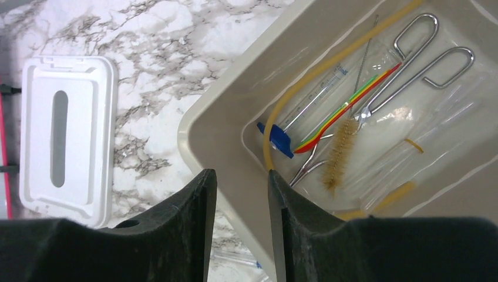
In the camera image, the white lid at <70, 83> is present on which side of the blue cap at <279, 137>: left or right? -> left
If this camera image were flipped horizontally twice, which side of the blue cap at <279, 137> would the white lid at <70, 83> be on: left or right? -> left
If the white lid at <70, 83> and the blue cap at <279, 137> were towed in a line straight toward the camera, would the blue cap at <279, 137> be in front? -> yes
